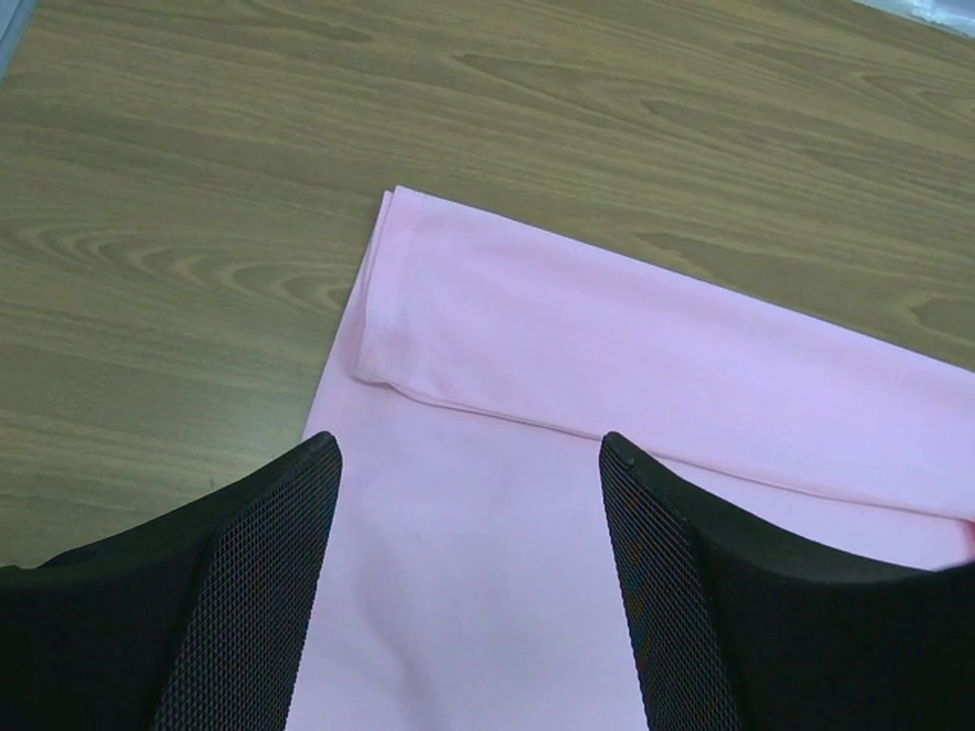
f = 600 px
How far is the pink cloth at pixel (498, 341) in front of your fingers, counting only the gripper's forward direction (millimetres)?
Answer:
140
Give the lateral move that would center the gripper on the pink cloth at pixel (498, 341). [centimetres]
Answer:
1.0 to the right
